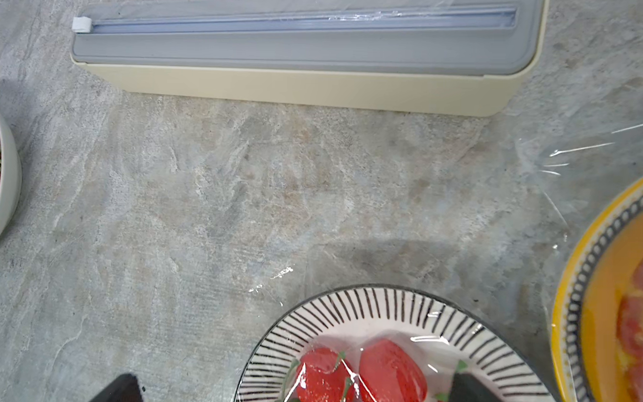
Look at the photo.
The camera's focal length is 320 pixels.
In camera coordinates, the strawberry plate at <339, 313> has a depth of 22.2 cm.
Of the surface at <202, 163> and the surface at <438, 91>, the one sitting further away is the surface at <202, 163>.
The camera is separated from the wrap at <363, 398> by 19.7 cm.
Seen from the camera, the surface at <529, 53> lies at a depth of 17.7 cm.
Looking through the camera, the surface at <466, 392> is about 8.8 cm away.
